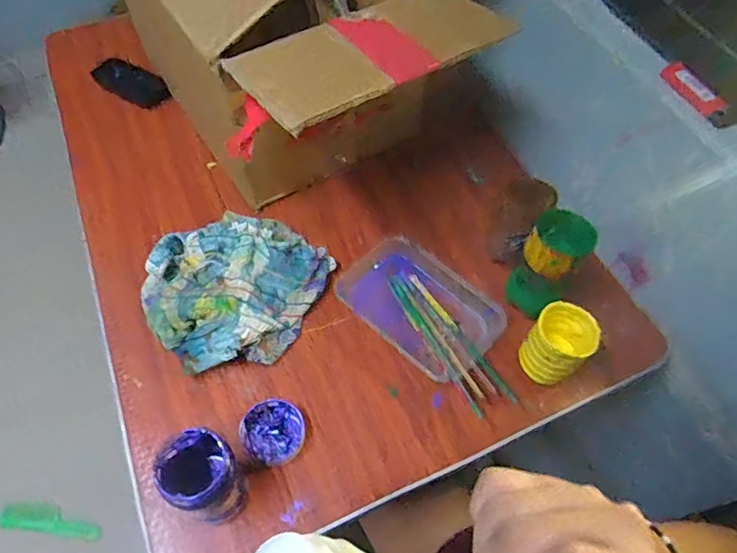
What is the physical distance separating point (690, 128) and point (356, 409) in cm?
39.7

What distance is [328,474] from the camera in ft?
1.571

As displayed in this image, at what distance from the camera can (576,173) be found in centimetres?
59.7

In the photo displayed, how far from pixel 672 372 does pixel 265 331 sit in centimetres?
43.5

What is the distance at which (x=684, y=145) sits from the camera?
1.551 feet

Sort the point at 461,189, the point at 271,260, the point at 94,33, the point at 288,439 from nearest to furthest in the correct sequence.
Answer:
the point at 288,439
the point at 271,260
the point at 461,189
the point at 94,33

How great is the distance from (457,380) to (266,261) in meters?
0.238

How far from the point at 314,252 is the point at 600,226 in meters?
0.328

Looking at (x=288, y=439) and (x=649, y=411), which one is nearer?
(x=288, y=439)

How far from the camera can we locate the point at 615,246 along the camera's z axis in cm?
59.4

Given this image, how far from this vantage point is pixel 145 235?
2.039 ft

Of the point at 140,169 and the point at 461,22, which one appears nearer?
the point at 461,22

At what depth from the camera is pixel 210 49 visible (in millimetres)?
478

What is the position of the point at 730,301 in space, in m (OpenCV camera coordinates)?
(0.343, 0.024, 0.497)

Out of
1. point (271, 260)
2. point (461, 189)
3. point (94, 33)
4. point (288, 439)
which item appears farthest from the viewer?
point (94, 33)

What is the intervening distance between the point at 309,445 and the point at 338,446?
2.7 centimetres

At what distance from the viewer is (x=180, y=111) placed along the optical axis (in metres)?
0.718

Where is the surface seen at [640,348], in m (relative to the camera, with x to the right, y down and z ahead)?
(0.299, 0.079, 0.577)

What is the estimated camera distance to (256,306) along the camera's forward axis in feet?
1.756

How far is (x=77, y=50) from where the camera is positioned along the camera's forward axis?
2.582ft

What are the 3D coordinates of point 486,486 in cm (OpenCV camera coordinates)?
(5.2, 9.4, 23.4)

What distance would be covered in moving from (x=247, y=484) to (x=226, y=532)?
0.138ft
